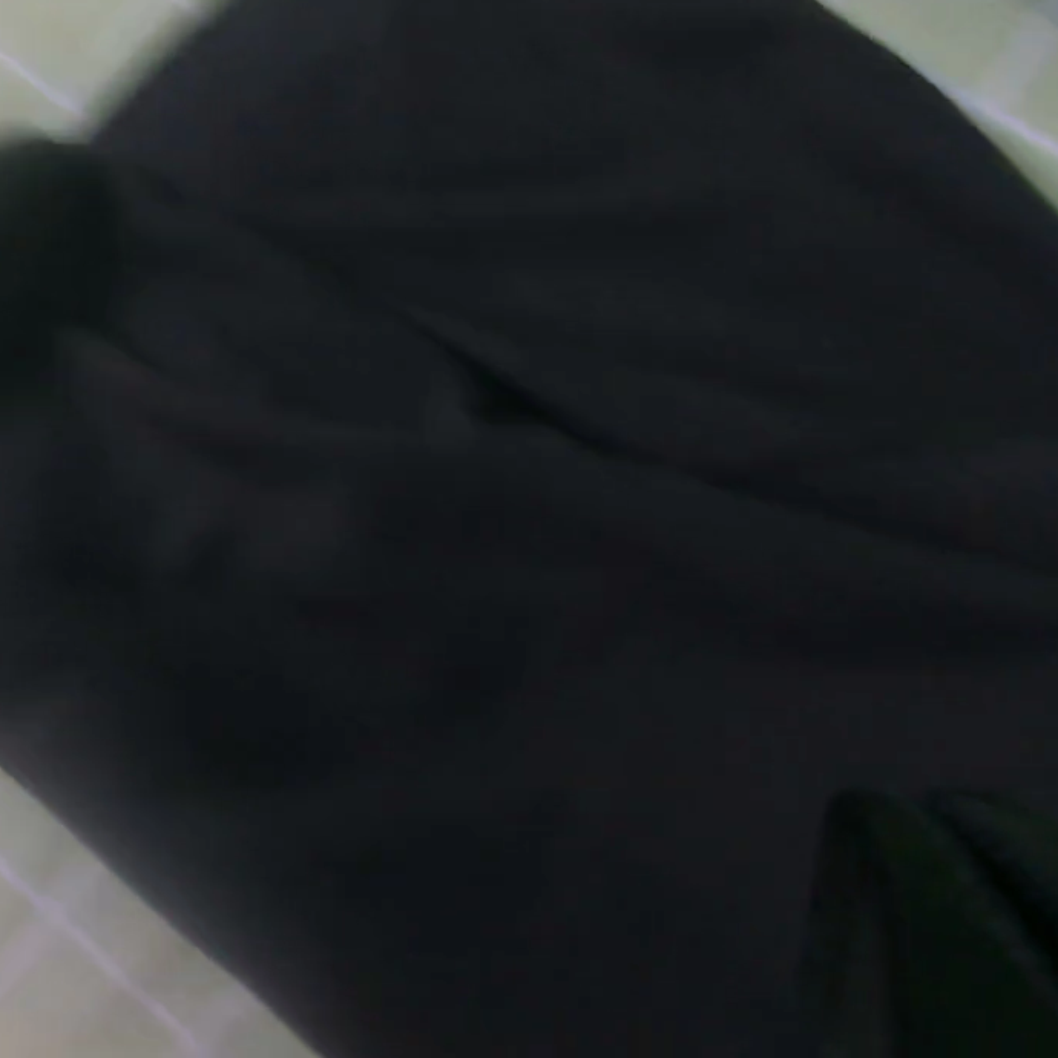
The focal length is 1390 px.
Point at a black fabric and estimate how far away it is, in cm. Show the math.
Location: (500, 457)
Opposite edges: (212, 953), (965, 121)
Size in the image = sqrt((965 - 212)**2 + (953 - 121)**2) = 1122 px
Real size ~ 24.3 cm
Distance = focal length * real size / size in the image = 1390 * 24.3 / 1122 = 30.1 cm
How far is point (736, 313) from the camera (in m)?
0.298
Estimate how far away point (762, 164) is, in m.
0.303
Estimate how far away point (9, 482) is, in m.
0.330
